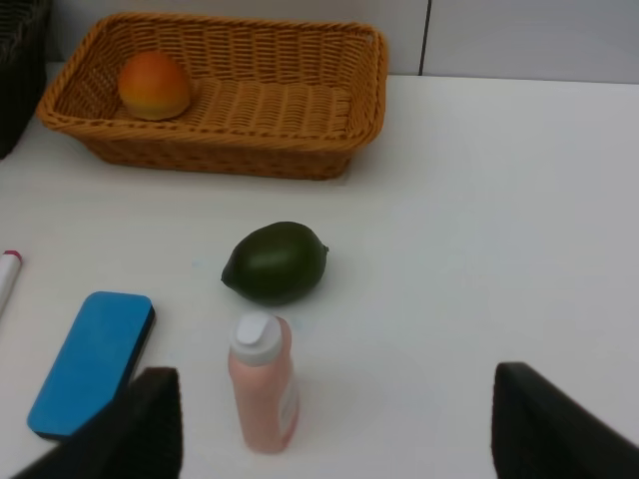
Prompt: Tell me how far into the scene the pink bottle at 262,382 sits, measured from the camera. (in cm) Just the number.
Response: 31.1

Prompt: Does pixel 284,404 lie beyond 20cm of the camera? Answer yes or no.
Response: yes

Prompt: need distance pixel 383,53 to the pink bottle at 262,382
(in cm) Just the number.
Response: 34.5

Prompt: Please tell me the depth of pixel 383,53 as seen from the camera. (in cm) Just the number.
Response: 54.1

